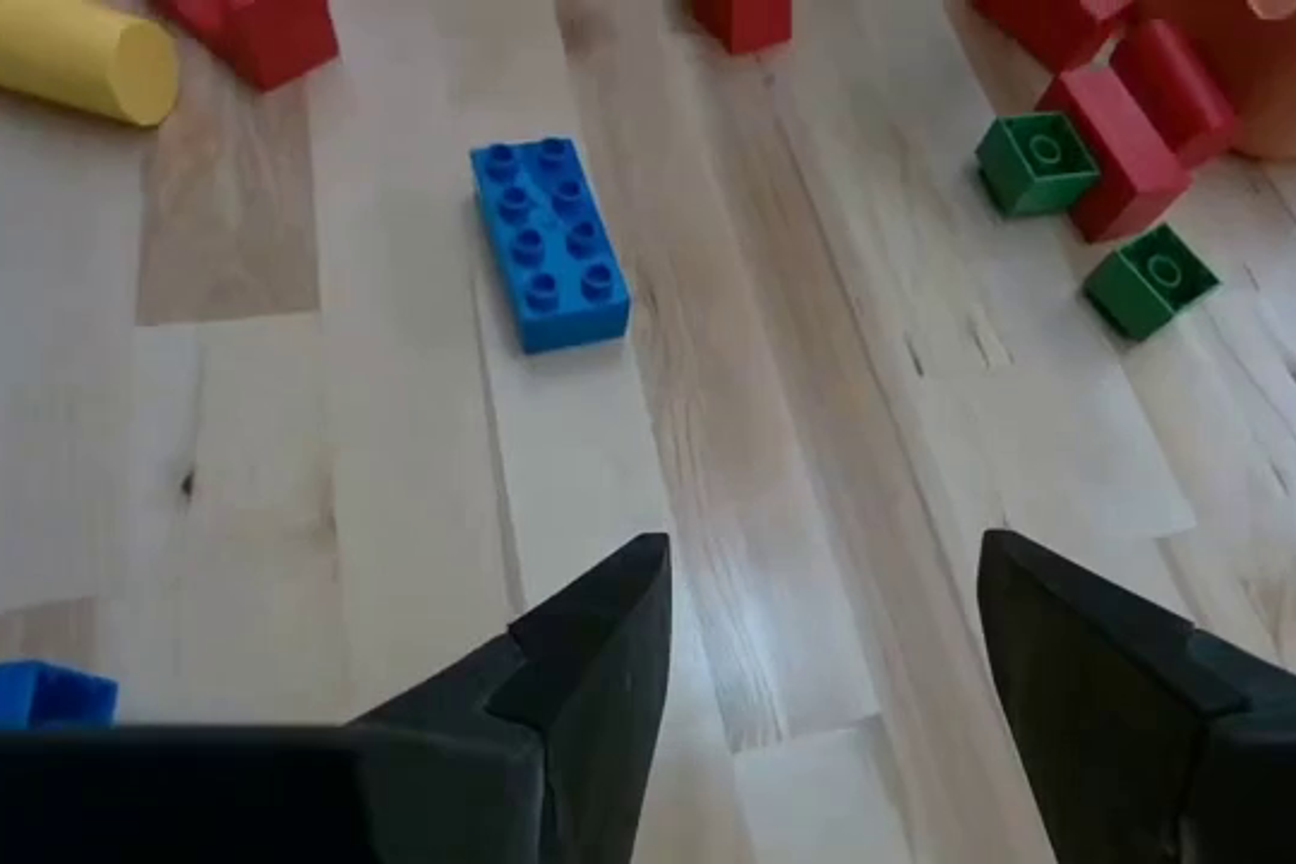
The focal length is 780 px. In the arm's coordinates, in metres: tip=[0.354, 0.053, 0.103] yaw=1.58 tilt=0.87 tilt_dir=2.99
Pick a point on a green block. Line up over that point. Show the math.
Green block: pixel (1035, 157)
Spot straight below the gripper: (709, 700)
Gap right in the image ≈ 0.114 m
Gap up in the image ≈ 0.195 m
Image right, in the arm's axes = (cos(yaw), sin(yaw)) = (cos(1.58), sin(1.58)) = (-0.009, 1.000)
Image up, in the arm's axes = (-sin(yaw), cos(yaw)) = (-1.000, -0.009)
Move = gap right × image right + gap up × image up = 0.114 × (-0.009, 1.000) + 0.195 × (-1.000, -0.009) = (-0.196, 0.112) m
Target = tip + move = (0.354, 0.053) + (-0.196, 0.112) = (0.158, 0.165) m
Distance to move = √((-0.196)² + 0.112²) = 0.226 m
Lined up already (within 0.02 m)? 0.226 ≥ 0.02, so no
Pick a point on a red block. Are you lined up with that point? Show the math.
Red block: pixel (1143, 183)
Spot straight below the gripper: (709, 700)
Gap right in the image ≈ 0.152 m
Gap up in the image ≈ 0.183 m
Image right, in the arm's axes = (cos(yaw), sin(yaw)) = (cos(1.58), sin(1.58)) = (-0.009, 1.000)
Image up, in the arm's axes = (-sin(yaw), cos(yaw)) = (-1.000, -0.009)
Move = gap right × image right + gap up × image up = 0.152 × (-0.009, 1.000) + 0.183 × (-1.000, -0.009) = (-0.184, 0.150) m
Target = tip + move = (0.354, 0.053) + (-0.184, 0.150) = (0.170, 0.203) m
Distance to move = √((-0.184)² + 0.150²) = 0.237 m
Lined up (within 0.02 m)? 0.237 ≥ 0.02, so no
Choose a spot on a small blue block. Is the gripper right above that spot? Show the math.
Small blue block: pixel (27, 694)
Spot straight below the gripper: (709, 700)
Gap right in the image ≈ -0.135 m
Gap up in the image ≈ -0.011 m
Image right, in the arm's axes = (cos(yaw), sin(yaw)) = (cos(1.58), sin(1.58)) = (-0.009, 1.000)
Image up, in the arm's axes = (-sin(yaw), cos(yaw)) = (-1.000, -0.009)
Move = gap right × image right + gap up × image up = -0.135 × (-0.009, 1.000) + (-0.011) × (-1.000, -0.009) = (0.012, -0.135) m
Target = tip + move = (0.354, 0.053) + (0.012, -0.135) = (0.366, -0.082) m
Distance to move = √(0.012² + (-0.135)²) = 0.136 m
Lined up (within 0.02 m)? 0.136 ≥ 0.02, so no
